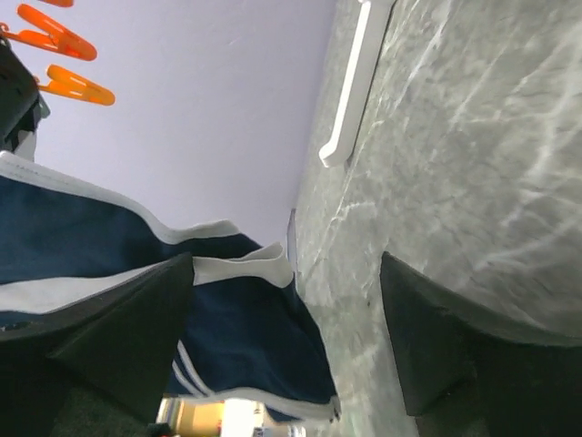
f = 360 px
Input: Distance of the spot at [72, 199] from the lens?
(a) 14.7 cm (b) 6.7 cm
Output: a
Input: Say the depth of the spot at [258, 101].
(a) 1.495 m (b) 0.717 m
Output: b
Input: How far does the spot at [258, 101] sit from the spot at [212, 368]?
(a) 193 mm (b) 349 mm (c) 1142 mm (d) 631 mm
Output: d
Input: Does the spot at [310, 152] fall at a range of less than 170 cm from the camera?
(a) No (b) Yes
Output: b
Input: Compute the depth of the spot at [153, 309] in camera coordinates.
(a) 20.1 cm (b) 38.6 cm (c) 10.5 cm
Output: c
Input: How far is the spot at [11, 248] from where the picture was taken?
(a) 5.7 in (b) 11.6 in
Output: a
